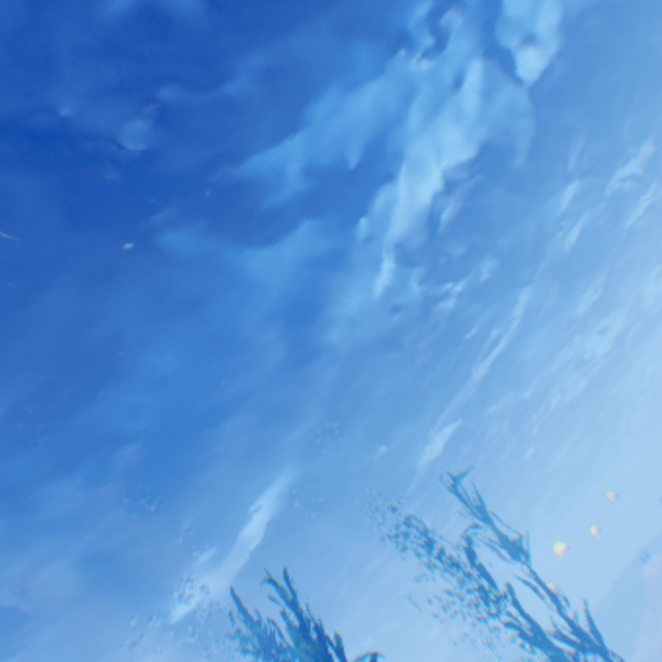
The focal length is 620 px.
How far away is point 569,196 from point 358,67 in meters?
12.0

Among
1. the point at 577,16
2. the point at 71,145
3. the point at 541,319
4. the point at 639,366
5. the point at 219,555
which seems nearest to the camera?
the point at 71,145

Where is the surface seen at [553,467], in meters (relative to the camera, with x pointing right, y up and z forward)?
(14.02, -8.30, 43.49)

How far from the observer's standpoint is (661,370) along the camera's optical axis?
4894cm

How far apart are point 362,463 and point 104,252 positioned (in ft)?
47.4

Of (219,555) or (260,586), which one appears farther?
(260,586)

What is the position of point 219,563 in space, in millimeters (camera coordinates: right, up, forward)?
(-3432, -6744, 19731)

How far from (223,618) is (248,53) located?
19.0 m

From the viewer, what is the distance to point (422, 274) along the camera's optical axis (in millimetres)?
17522

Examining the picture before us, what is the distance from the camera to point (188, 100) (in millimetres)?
9283

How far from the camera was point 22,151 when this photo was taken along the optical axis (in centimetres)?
805

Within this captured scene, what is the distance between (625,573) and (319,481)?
2491cm

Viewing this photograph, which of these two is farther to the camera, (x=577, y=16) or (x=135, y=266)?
(x=577, y=16)

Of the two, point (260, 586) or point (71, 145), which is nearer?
point (71, 145)

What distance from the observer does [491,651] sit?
42.8m

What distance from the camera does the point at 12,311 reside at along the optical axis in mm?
9559

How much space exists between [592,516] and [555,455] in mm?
31869

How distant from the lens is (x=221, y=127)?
32.9 feet

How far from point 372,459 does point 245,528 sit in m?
5.37

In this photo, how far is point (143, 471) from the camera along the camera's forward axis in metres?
14.4

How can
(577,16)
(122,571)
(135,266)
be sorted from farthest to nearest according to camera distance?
1. (122,571)
2. (577,16)
3. (135,266)

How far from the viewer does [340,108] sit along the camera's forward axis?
38.0 feet

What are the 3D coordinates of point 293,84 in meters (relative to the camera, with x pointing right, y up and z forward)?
(-0.67, 4.37, 10.49)
